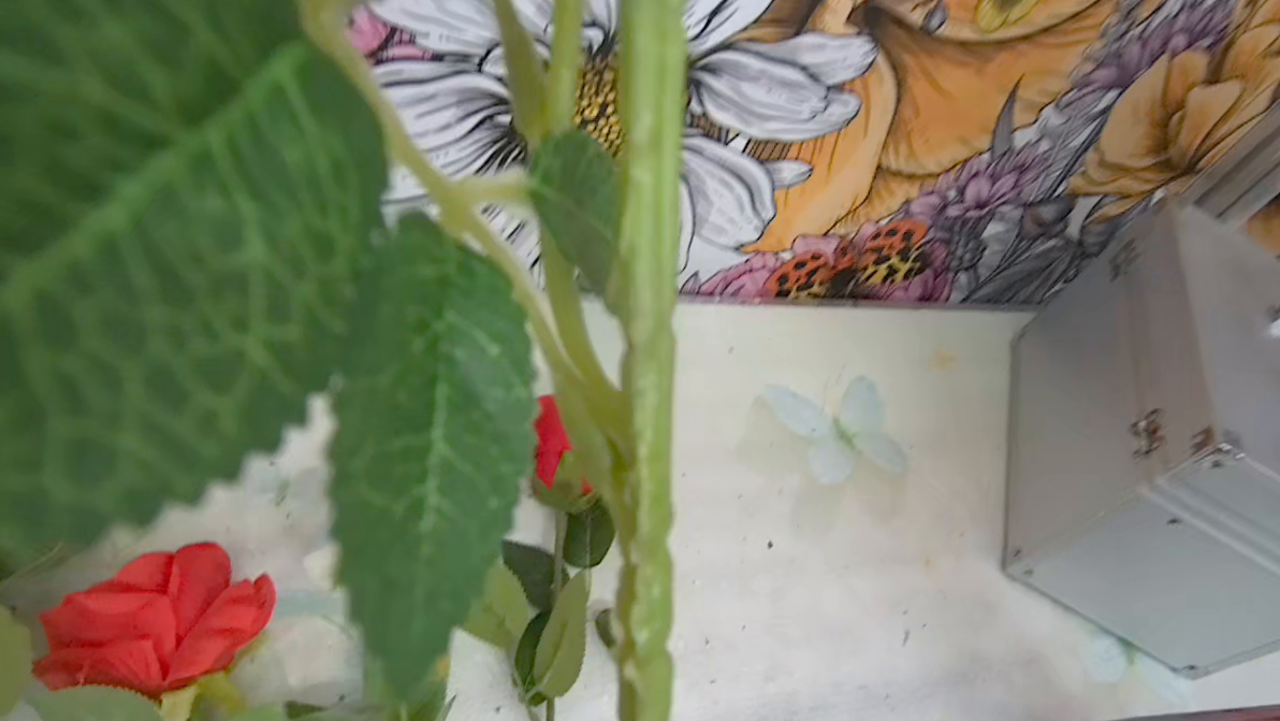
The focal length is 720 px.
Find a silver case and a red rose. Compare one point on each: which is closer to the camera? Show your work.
Silver case: at (1232, 529), depth ≈ 41.9 cm
Red rose: at (158, 626), depth ≈ 28.5 cm
Comparison: 28.5 < 41.9
Answer: red rose
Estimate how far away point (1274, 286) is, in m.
0.510
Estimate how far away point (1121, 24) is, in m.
0.475
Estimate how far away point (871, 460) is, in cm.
53.4
